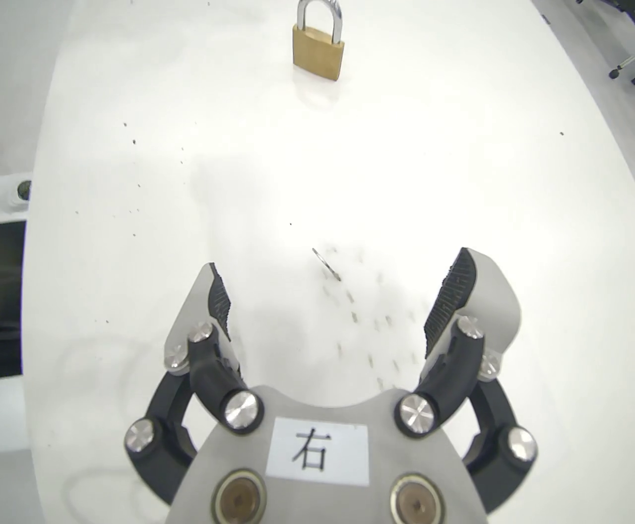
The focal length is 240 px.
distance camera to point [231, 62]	21.3 cm
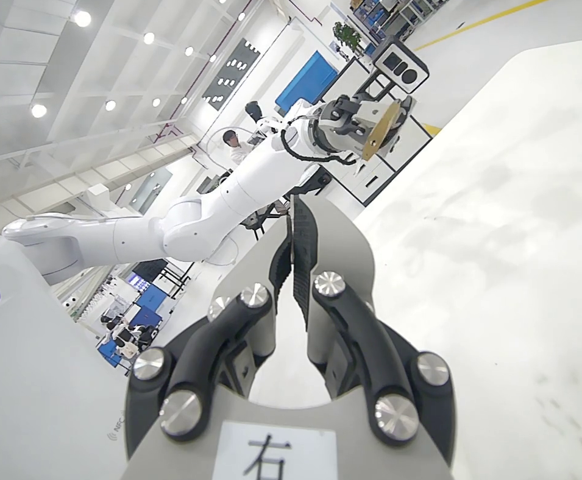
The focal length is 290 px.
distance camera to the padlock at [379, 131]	26.1 cm
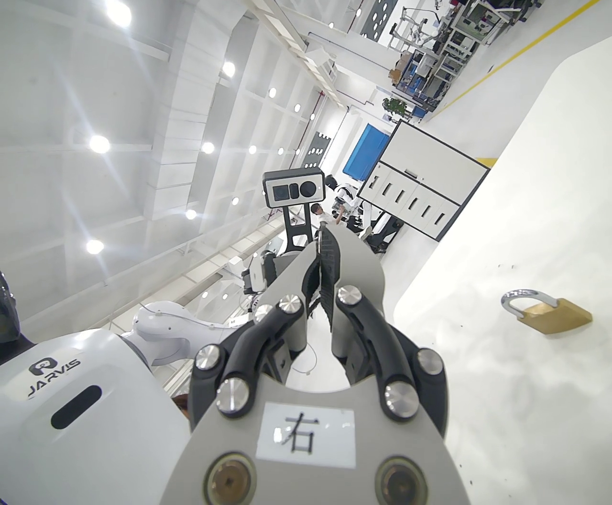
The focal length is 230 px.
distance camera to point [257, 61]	419.3 cm
